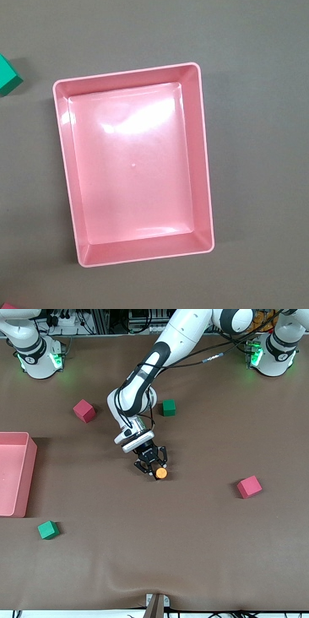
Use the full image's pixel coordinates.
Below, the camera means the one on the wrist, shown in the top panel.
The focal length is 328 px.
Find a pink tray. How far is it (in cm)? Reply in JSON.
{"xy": [203, 149], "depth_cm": 55.9}
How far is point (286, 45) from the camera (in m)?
0.601
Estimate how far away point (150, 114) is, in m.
0.626
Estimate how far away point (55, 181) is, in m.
0.653
